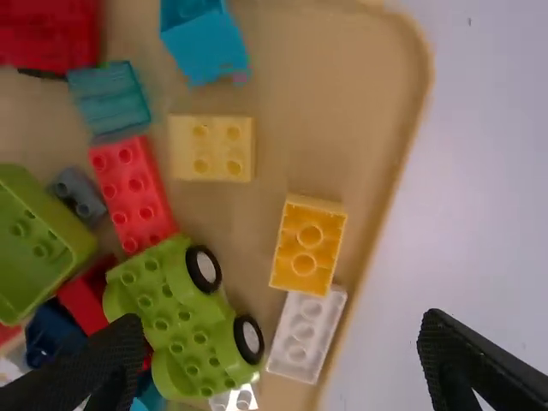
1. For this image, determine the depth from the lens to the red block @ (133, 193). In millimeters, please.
182
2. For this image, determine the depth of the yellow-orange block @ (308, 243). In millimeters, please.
171
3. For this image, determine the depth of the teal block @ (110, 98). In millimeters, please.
165
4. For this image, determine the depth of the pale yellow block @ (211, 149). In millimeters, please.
165
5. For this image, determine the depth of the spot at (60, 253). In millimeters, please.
172
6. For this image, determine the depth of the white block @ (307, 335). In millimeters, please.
196
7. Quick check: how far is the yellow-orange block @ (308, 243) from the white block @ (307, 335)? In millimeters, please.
62
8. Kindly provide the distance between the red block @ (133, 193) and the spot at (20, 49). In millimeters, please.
83
